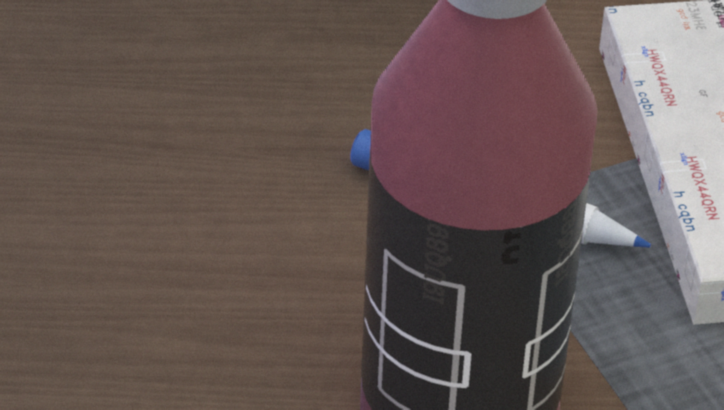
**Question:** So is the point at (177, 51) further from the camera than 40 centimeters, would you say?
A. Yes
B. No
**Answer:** A

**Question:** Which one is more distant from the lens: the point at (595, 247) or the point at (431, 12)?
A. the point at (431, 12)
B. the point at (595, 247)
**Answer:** B

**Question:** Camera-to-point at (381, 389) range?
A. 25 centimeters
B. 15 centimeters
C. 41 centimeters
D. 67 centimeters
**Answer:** D

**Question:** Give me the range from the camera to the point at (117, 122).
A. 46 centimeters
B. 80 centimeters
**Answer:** B

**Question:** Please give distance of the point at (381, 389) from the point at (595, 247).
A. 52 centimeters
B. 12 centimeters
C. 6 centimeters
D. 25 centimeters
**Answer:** B

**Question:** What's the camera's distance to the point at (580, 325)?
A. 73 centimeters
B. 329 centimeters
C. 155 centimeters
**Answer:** A

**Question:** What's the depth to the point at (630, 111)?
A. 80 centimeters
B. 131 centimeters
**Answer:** A

